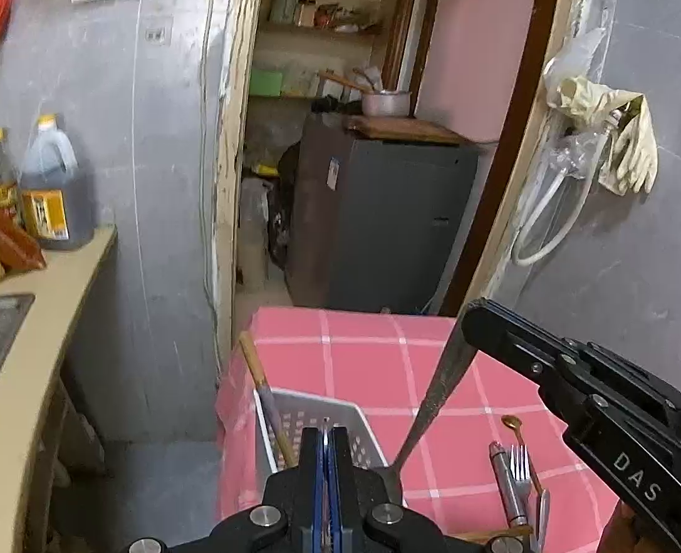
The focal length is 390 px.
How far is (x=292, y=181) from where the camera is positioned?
171.4cm

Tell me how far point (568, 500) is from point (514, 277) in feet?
2.560

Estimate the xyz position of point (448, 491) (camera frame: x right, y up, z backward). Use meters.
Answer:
(0.116, -0.220, -0.347)

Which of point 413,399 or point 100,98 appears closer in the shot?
point 413,399

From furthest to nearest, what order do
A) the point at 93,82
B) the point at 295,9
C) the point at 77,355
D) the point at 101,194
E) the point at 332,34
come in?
the point at 332,34, the point at 295,9, the point at 77,355, the point at 101,194, the point at 93,82

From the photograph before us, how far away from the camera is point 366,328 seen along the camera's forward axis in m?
0.524

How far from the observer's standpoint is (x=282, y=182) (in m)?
1.765

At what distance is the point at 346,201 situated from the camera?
1216mm

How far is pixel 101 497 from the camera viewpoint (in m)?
0.831

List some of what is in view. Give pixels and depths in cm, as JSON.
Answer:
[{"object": "pink-checked worktop", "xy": [373, 355], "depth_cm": 48.5}, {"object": "fork", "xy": [520, 468], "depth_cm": 37.0}]

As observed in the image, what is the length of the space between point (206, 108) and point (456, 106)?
3.766 feet

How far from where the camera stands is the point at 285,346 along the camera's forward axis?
1.575ft

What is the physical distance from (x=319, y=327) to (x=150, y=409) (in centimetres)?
74.4

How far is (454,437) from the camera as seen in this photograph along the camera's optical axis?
0.409 meters

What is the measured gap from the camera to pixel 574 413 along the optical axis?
0.104m

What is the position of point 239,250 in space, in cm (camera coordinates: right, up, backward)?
(-45.9, 12.4, -172.0)

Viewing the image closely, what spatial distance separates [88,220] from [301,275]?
42.94 inches

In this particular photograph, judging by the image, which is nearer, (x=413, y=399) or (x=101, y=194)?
(x=413, y=399)
